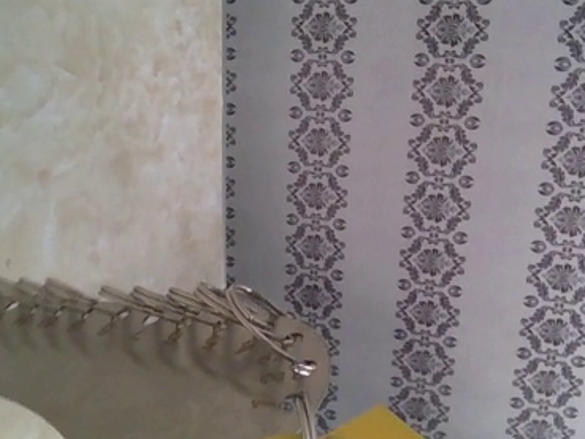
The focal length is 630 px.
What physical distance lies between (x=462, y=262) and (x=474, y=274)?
0.019m

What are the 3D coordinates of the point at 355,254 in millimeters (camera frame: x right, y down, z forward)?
(71, 39, 696)

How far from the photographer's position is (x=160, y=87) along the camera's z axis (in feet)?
1.668

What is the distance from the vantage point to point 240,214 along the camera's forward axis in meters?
0.734

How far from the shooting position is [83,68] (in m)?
0.418

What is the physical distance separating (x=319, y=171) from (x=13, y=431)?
411mm

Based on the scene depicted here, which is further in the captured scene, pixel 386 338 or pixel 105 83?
pixel 386 338

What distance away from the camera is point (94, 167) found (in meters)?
0.438

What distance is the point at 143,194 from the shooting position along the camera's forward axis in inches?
19.69

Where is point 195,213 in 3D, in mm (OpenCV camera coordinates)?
(-90, -6, 586)

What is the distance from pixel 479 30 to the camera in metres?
0.606

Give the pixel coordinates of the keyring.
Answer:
(265, 319)

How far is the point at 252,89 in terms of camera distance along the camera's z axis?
69.8cm

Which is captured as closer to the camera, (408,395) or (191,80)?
(191,80)

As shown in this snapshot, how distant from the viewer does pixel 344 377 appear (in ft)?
2.405

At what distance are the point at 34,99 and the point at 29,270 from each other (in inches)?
4.09

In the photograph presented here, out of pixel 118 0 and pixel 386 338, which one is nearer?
pixel 118 0

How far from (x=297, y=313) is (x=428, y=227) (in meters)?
0.188
